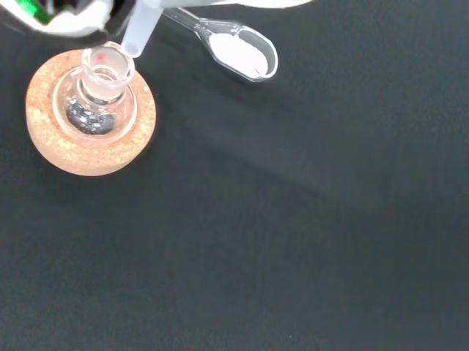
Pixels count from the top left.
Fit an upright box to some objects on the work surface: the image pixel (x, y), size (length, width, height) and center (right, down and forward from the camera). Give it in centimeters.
1. clear plastic spoon: [237, 47], [9.7, 3.4, 1.6], [-0.9, -10.7, 35.9] cm

